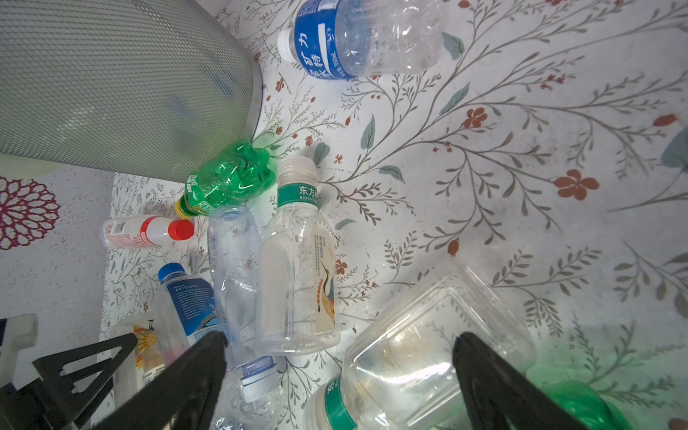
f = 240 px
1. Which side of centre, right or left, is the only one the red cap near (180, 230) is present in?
left
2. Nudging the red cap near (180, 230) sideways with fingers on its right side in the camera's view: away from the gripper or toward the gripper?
away from the gripper
